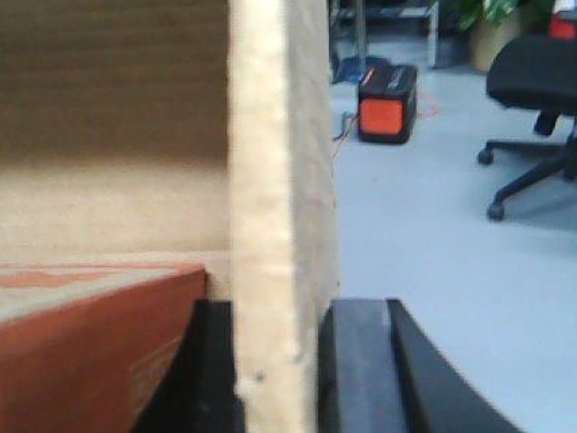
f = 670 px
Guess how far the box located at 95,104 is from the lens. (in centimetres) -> 28.2 cm.
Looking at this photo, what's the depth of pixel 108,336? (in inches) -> 6.3 in.
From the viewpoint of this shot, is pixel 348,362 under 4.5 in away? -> Yes.
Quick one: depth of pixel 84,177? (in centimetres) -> 28.2 cm.
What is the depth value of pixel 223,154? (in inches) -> 10.8 in.
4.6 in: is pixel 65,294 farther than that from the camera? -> Yes.
